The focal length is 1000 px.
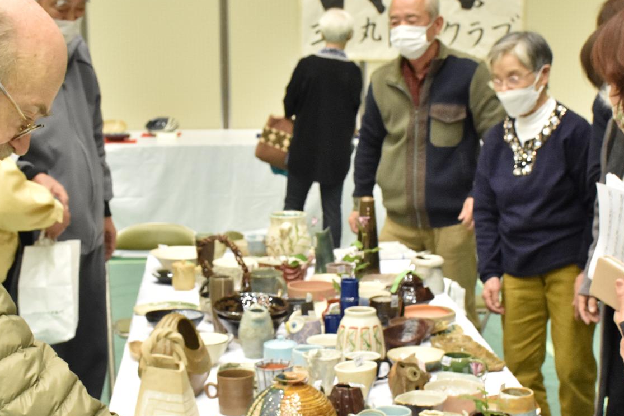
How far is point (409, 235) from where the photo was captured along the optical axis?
4.09 m

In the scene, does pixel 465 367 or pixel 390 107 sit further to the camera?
pixel 390 107

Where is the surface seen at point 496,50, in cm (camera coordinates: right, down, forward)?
(63, -53, 340)

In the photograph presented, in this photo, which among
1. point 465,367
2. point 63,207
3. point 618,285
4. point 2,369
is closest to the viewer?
point 2,369

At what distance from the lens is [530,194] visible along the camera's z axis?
3333mm

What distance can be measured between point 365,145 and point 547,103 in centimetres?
105

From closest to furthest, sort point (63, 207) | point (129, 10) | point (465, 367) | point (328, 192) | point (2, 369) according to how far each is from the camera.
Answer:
1. point (2, 369)
2. point (465, 367)
3. point (63, 207)
4. point (328, 192)
5. point (129, 10)

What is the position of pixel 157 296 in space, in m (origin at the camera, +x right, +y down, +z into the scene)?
(-0.52, 0.30, 3.34)

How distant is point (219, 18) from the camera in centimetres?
701

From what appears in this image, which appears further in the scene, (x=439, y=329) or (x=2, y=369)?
(x=439, y=329)

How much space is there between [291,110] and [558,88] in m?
2.51

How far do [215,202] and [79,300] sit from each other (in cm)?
348

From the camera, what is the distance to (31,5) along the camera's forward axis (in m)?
1.27

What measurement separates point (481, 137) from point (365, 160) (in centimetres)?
51

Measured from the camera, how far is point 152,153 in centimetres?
648

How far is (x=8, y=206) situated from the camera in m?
2.57

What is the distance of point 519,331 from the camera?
3466mm

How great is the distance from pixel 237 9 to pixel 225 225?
155 centimetres

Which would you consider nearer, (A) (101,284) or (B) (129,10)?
(A) (101,284)

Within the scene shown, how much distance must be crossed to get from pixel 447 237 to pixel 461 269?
0.49 ft

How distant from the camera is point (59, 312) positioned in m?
2.78

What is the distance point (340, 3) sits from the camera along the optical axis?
6.93 m

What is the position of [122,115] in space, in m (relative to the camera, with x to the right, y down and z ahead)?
(-1.34, -0.65, 7.09)
